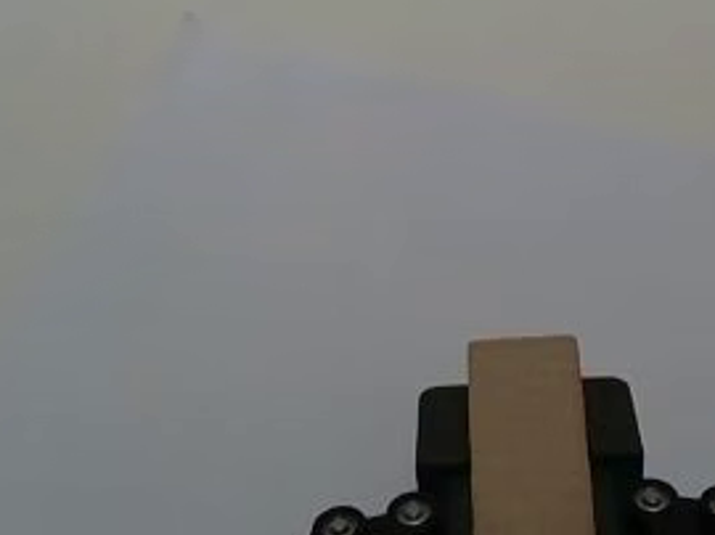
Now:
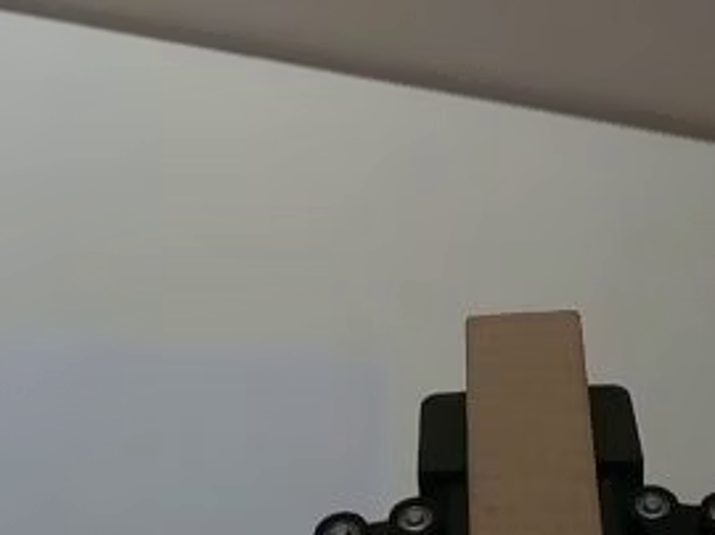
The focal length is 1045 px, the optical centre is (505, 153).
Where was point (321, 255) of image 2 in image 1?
out of view
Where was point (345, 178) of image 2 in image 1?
out of view
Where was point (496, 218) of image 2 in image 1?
out of view
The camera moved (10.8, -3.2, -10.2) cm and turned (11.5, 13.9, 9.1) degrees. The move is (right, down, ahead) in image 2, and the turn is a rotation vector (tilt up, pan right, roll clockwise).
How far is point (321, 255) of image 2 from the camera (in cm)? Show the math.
In image 1: out of view, so can't triangulate
Depth ≈ 40.3 cm
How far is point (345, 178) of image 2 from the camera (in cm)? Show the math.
In image 1: out of view, so can't triangulate
Depth ≈ 42.8 cm
